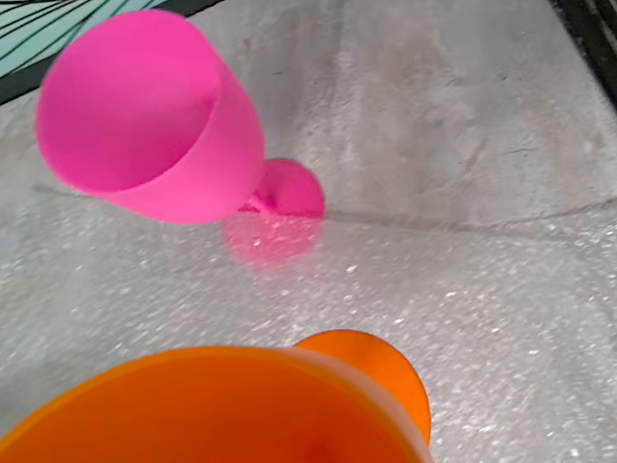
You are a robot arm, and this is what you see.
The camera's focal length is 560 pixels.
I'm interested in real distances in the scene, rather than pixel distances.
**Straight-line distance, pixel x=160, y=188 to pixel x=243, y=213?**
around 16.3 cm

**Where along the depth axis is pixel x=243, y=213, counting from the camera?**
around 42.7 cm

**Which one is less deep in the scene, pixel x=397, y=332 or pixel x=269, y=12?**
pixel x=397, y=332

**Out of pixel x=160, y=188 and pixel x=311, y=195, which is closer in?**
pixel x=160, y=188

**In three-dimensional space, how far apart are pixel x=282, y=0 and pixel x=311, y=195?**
around 16.0 cm

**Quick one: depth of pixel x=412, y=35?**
around 42.6 cm

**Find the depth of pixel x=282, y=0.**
around 46.6 cm

